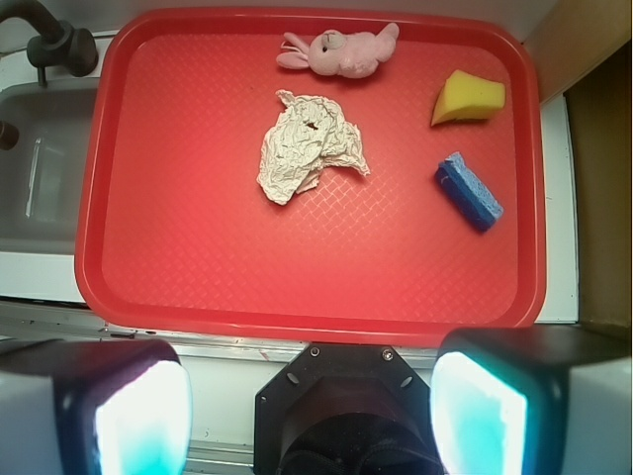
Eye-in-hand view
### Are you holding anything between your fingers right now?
No, nothing

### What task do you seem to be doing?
I seem to be picking up or sorting small items on a tray.

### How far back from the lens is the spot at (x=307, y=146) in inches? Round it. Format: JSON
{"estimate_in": 10}

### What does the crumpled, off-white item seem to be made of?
Crumpled paper

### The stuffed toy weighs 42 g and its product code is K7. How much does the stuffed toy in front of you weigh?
42 g

